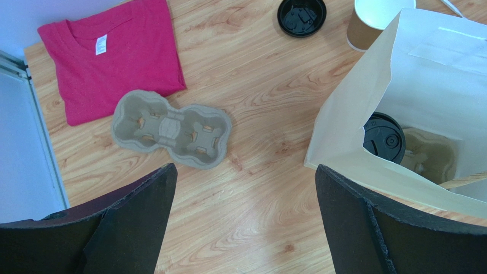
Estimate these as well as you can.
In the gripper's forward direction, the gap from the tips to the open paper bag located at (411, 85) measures 0.15 m.
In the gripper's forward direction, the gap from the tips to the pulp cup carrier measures 0.20 m.
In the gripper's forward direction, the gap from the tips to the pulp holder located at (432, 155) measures 0.15 m.
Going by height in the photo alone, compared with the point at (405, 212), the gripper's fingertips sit higher.
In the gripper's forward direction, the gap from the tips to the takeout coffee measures 0.12 m.
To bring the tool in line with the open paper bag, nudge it right.
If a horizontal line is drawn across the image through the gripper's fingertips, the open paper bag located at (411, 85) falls above it.
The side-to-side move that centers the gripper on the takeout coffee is 0.17 m right.
